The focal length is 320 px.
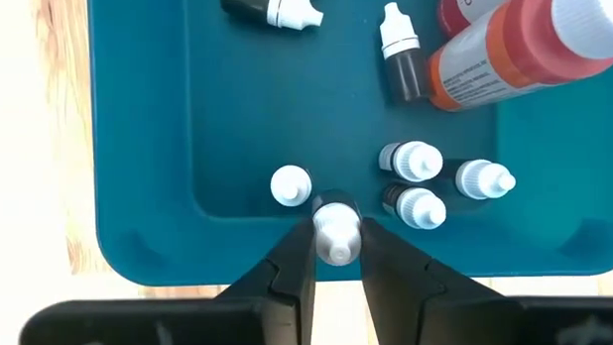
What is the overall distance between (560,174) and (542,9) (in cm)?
8.1

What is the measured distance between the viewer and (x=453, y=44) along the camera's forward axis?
0.145m

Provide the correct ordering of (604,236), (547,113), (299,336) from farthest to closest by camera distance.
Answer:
1. (547,113)
2. (604,236)
3. (299,336)

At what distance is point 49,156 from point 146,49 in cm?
9.3

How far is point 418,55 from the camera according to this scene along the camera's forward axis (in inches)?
6.30

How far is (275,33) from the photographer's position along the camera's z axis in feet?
0.571

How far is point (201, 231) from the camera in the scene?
0.160 metres

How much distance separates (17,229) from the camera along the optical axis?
174mm

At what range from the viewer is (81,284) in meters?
0.176

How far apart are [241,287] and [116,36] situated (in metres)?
0.106

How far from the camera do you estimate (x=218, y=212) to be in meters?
0.176

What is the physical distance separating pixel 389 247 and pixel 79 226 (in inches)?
6.85

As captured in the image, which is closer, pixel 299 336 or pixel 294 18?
pixel 299 336

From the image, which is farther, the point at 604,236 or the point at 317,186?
the point at 317,186

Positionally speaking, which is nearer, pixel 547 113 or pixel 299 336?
pixel 299 336

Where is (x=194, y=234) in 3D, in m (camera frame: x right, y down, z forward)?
(-0.053, 0.029, 0.152)

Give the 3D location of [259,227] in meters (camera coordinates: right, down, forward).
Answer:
(-0.025, 0.030, 0.173)

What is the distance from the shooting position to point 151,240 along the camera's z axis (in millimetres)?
126

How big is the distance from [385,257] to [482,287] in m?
0.022

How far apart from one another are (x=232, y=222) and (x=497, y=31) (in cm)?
14.7

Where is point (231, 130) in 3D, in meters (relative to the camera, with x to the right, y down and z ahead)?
(-0.041, -0.023, 0.175)

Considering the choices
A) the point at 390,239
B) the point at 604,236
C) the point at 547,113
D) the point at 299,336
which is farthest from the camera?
the point at 547,113

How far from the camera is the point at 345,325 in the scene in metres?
0.182
